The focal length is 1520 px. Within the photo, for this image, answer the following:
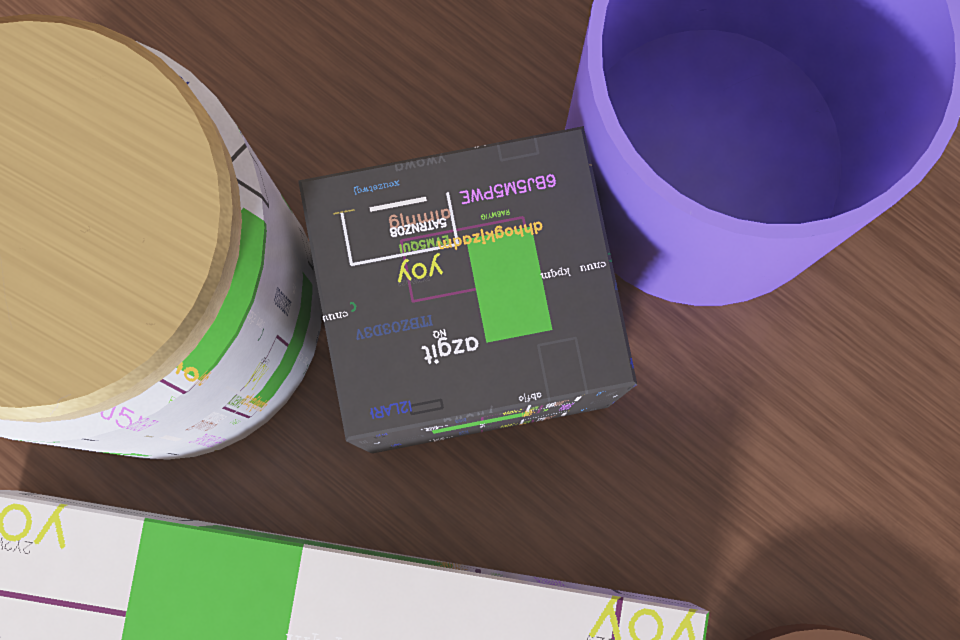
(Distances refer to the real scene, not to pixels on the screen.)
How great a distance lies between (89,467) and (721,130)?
19.6 cm

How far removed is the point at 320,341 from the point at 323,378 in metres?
0.010

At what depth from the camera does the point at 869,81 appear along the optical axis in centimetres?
38.2

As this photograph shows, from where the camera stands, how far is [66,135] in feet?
0.928

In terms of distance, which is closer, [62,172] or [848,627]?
[62,172]

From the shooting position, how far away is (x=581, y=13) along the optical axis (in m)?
0.428

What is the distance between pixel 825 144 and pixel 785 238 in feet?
0.378

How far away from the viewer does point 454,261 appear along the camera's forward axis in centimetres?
33.7

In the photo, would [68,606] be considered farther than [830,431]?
No

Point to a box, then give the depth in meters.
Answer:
[467,291], 0.336 meters

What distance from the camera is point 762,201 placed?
0.417 meters

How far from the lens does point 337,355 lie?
33.5 cm

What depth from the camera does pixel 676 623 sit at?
1.216ft

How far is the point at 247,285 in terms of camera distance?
0.298 metres

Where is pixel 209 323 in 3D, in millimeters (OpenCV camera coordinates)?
(-52, 1, 289)

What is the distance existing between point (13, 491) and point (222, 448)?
0.056 meters

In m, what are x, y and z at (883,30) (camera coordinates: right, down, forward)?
(0.095, -0.068, 0.359)

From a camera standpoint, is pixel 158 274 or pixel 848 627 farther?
pixel 848 627
